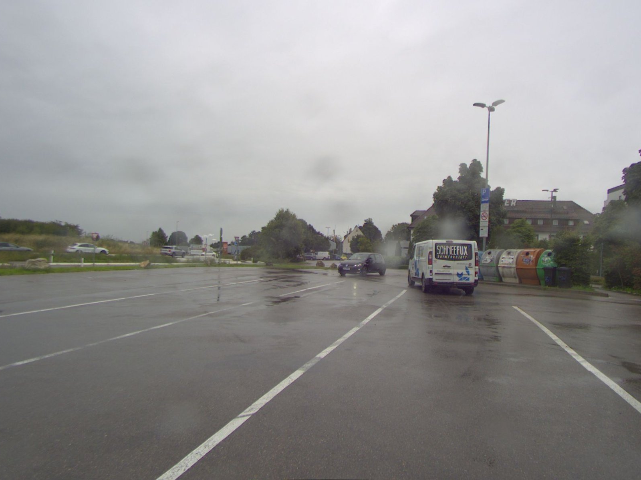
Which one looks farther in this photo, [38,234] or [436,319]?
[38,234]

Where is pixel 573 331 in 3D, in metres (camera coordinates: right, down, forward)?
(11.21, 3.89, 17.15)

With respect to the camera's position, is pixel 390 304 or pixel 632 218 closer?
pixel 390 304

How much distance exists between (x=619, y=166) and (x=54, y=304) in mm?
23636

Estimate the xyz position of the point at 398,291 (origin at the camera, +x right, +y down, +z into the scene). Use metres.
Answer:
(2.85, 1.77, 14.18)

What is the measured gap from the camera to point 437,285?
1393 centimetres

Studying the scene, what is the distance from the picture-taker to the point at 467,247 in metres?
13.8

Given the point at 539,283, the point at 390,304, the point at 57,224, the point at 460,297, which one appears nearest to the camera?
the point at 390,304

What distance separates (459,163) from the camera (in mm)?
27612

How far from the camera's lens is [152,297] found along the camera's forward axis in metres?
10.9

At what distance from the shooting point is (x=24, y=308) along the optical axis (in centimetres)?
886

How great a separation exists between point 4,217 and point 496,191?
7172 centimetres

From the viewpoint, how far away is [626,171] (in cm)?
1885

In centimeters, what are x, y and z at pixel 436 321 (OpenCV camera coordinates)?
(410, 277, 1379)

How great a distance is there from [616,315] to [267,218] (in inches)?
1299

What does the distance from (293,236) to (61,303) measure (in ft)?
97.7

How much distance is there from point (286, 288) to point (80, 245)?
1826 inches

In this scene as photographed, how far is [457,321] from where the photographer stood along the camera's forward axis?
13.7 meters

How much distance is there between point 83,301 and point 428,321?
34.7 feet

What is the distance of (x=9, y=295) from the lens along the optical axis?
10561 millimetres

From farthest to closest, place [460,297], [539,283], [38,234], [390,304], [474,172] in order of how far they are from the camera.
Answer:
[38,234], [474,172], [539,283], [460,297], [390,304]

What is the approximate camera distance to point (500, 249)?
20.6 m
